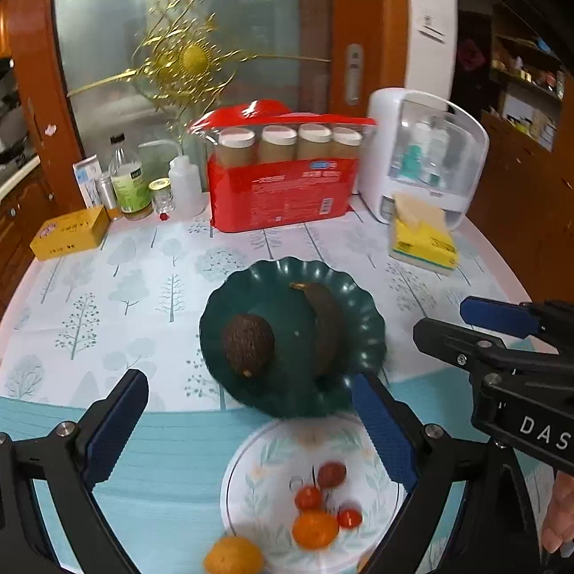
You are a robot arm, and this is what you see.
What is the distance between the camera and the yellow tin at (70, 232)? Report lengths in centimeters. A rough figure will do.
Answer: 47 cm.
What is the distance between the camera and the yellow tissue pack at (423, 239)? Report lengths in centimeters. A rough figure will do.
Answer: 40 cm.
What is the distance between the camera and the white floral plate at (249, 490)? Report lengths in centimeters. A rough figure will do.
Answer: 23 cm.
What is the distance between the camera and the white storage box at (425, 164)? Report lengths in centimeters. A rough figure will do.
Answer: 42 cm.
What is the distance between the camera and the orange fruit at (315, 529)? Report lengths in centimeters. A rough figure will do.
Answer: 18 cm.
What is the distance between the camera and the dark green scalloped plate at (355, 305)? Report lengths in centimeters. A rough figure will do.
Answer: 36 cm.
Before I pick it up, is the brown avocado at (247, 340) wider than 4 cm?
Answer: Yes.
Checking: how far is the brown avocado at (247, 340) from my camera right now? Report lengths in centimeters. A rough figure will do.
Answer: 29 cm.
